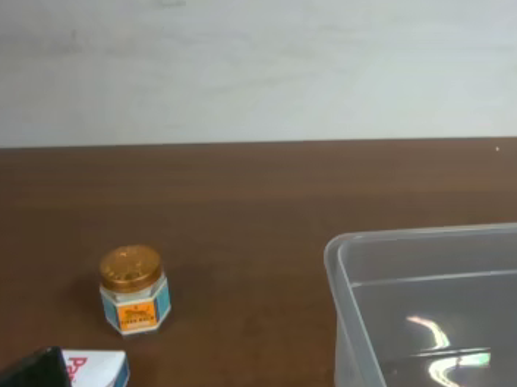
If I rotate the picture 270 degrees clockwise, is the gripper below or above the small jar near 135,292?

above

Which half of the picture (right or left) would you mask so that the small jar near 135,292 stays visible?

right

